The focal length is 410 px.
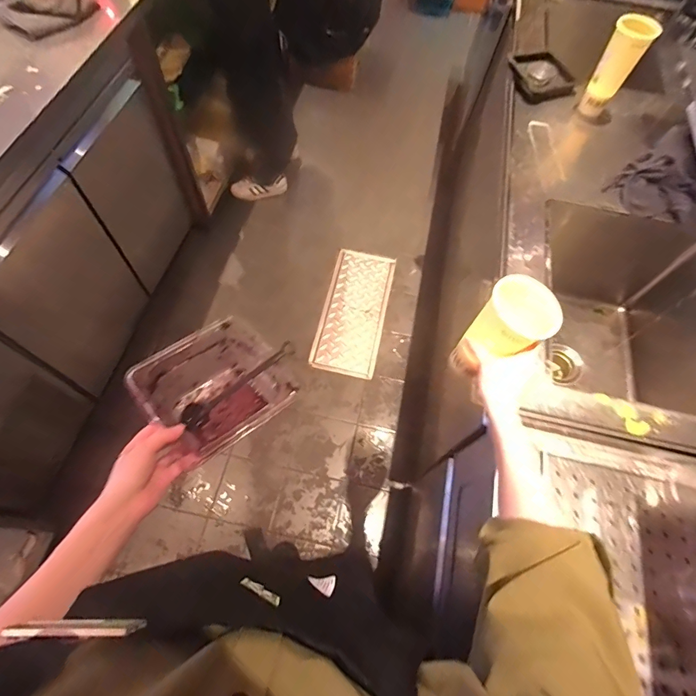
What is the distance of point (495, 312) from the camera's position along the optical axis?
500mm

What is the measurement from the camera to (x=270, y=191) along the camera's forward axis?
6.068 ft

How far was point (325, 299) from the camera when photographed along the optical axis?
1.678 metres

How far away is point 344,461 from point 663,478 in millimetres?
921

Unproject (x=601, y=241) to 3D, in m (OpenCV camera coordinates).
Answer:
(0.651, -0.273, 1.047)

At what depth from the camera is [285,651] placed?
0.255m

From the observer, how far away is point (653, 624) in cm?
53.1

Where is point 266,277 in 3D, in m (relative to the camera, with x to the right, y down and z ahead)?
(-0.372, -0.321, 1.852)

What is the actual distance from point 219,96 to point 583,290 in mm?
1474

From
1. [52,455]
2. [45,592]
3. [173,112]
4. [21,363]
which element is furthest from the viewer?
[173,112]

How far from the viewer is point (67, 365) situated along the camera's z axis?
160.2 cm

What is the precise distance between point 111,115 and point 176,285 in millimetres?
716

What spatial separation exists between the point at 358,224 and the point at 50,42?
3.971 ft

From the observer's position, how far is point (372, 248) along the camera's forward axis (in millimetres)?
1834

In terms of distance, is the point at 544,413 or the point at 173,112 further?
the point at 173,112

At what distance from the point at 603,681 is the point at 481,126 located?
1920 mm

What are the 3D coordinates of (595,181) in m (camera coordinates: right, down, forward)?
(0.705, -0.475, 1.162)

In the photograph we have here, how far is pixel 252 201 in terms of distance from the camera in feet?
6.008

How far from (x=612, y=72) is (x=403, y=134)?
4.554 ft

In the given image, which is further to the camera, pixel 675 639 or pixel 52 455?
pixel 52 455

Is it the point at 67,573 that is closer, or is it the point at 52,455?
the point at 67,573

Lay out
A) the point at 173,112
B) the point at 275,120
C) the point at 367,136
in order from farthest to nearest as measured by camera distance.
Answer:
the point at 367,136, the point at 275,120, the point at 173,112

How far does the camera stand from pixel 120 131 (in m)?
1.256
